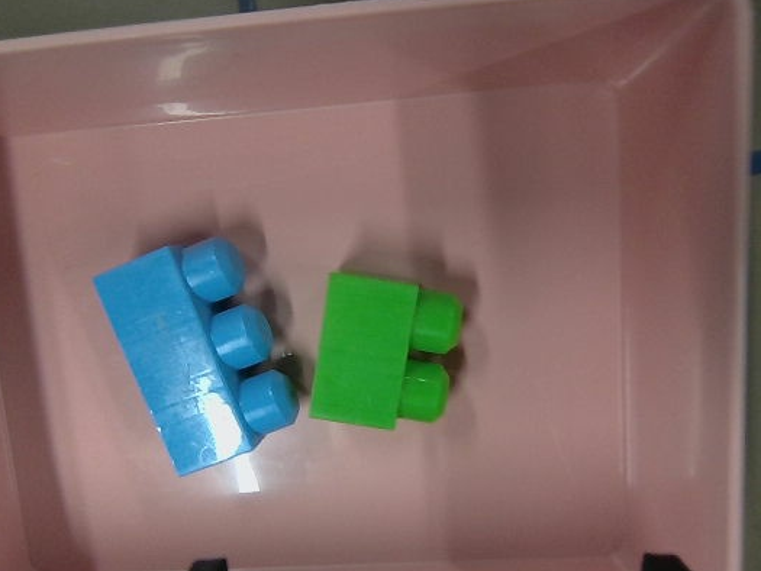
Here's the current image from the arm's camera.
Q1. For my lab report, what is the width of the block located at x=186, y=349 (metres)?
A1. It's about 0.062 metres across.

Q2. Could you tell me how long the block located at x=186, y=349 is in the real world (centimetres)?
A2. Maybe 9.6 centimetres.

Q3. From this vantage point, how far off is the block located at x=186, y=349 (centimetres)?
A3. About 29.5 centimetres from the camera.

